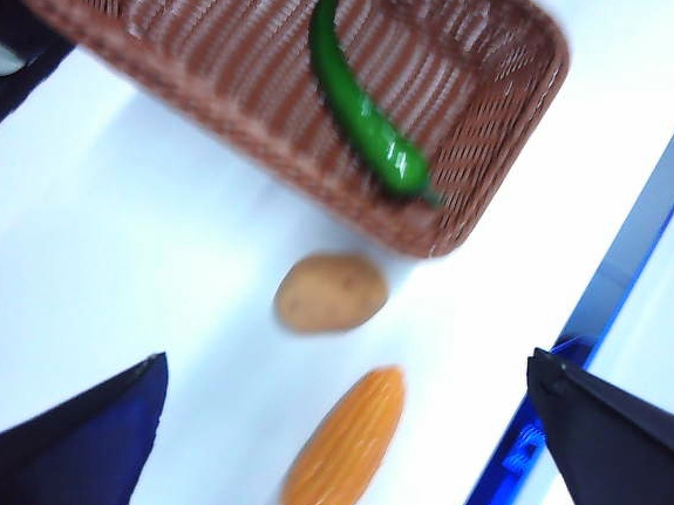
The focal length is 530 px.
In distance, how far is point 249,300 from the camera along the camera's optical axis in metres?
0.450

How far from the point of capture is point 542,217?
450 millimetres

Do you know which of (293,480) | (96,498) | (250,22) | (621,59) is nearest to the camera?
(96,498)

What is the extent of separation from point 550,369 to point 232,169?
427 millimetres

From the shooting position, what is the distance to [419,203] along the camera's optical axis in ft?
1.389

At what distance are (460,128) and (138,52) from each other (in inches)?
9.99

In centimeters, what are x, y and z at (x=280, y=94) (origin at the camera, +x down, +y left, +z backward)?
(-13.3, 4.7, -45.2)

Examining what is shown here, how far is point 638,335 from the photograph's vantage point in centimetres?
41.8

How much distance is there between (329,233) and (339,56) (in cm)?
14.5

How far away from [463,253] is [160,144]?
30.4cm

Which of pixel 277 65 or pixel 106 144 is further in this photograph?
pixel 106 144

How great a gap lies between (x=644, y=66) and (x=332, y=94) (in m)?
0.298

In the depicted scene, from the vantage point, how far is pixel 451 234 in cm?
36.5

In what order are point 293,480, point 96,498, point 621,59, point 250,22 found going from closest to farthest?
point 96,498 → point 293,480 → point 250,22 → point 621,59

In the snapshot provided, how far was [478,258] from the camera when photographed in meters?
0.441

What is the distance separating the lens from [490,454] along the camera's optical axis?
393 mm

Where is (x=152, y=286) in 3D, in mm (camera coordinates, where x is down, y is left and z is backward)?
(30, 159, -466)

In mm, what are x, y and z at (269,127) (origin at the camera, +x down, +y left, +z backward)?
(-105, 56, -447)

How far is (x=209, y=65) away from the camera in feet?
1.437

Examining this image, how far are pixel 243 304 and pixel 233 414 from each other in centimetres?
8.9

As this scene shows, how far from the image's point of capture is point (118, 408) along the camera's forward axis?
0.090 meters

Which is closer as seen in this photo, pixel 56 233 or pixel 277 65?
pixel 277 65
